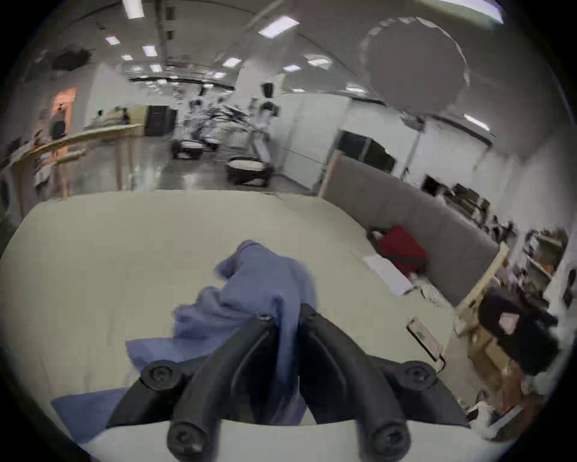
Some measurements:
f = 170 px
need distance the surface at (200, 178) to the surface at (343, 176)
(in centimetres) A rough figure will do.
Approximately 227 cm.

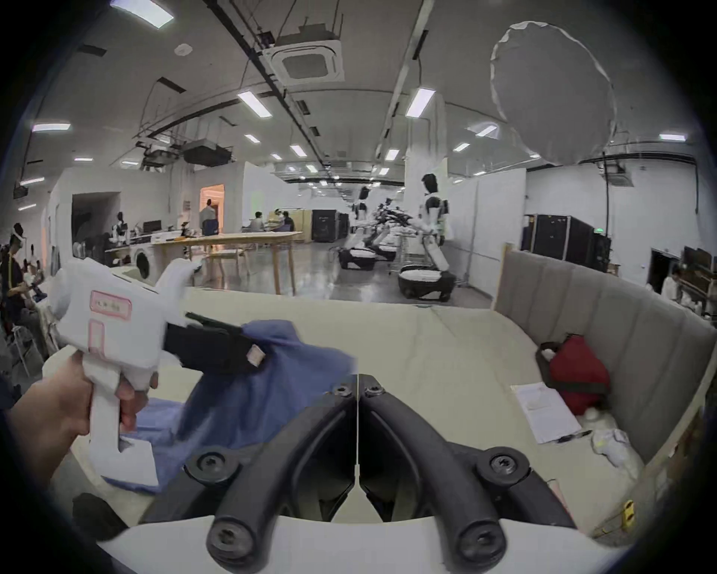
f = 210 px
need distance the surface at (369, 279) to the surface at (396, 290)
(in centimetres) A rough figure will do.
Approximately 64 cm.

